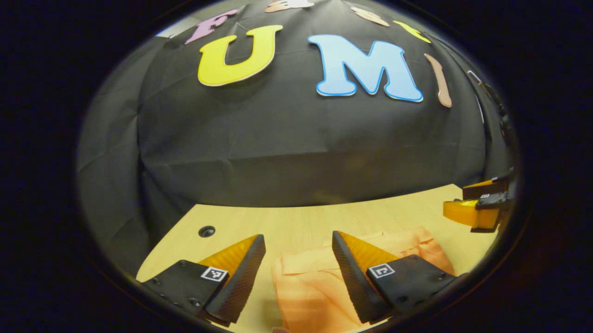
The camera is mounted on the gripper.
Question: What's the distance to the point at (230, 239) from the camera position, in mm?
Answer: Maybe 323 mm.

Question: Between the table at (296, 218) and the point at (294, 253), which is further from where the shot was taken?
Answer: It's the table at (296, 218).

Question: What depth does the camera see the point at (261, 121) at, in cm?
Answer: I'd say 39.3 cm.

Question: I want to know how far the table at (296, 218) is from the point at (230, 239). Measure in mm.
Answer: About 198 mm.

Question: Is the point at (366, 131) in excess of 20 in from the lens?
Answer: No

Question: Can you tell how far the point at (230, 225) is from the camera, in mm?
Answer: Roughly 382 mm.

